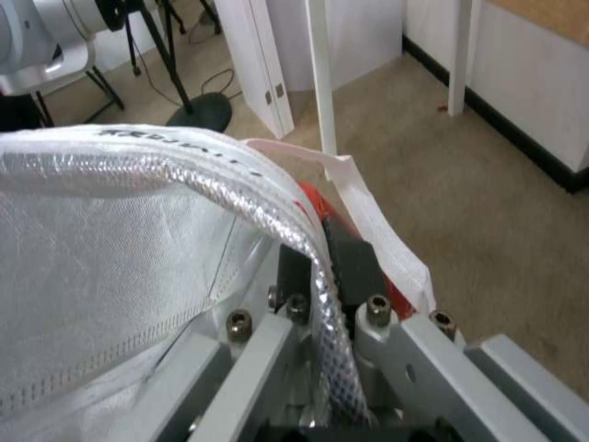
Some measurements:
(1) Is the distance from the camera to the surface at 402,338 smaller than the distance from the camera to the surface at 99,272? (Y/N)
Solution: Y
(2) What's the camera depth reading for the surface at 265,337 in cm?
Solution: 8.1 centimetres
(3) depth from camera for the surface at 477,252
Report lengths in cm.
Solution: 83.2 centimetres
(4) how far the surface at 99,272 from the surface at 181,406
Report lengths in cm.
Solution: 13.0 centimetres
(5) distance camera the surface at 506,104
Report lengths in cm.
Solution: 97.4 centimetres
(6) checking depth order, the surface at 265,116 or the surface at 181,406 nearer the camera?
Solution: the surface at 181,406
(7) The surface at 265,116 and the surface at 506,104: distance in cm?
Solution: 93.9 centimetres
